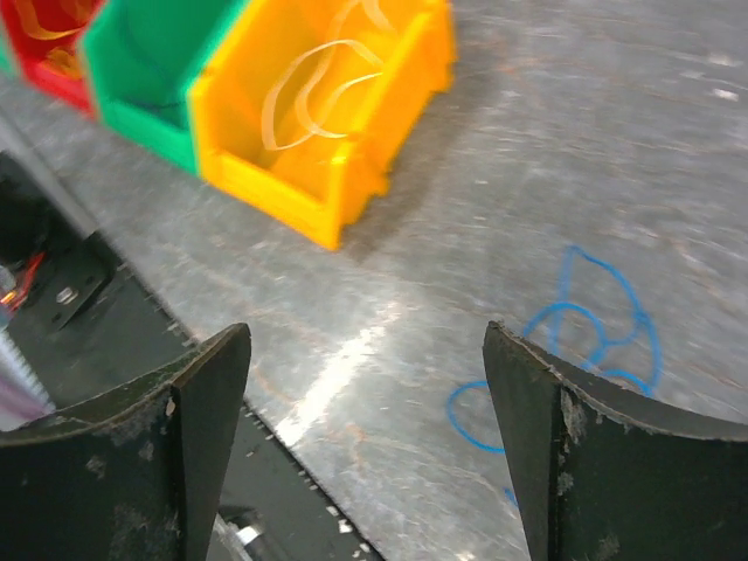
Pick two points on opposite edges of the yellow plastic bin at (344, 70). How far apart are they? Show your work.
True size ≈ 13.2 cm
Edge pixels: (228, 32), (405, 137)
Apparent size = √((405 - 228)² + (137 - 32)²) = 206 px
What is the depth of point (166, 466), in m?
0.090
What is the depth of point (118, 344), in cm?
35.0
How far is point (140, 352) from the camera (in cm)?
34.4
